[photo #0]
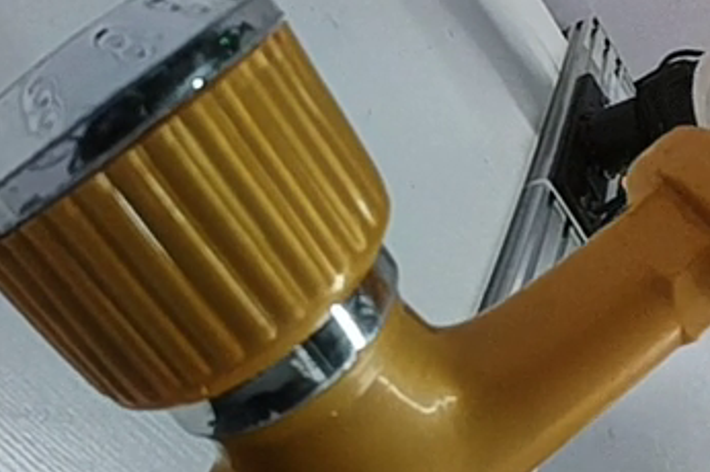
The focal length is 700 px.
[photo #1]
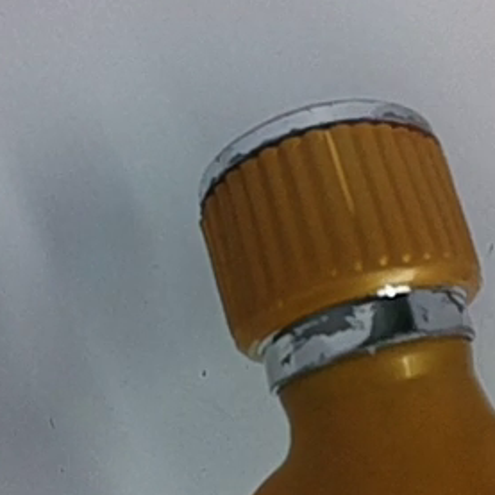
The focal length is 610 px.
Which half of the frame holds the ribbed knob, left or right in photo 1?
right
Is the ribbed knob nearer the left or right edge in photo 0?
left
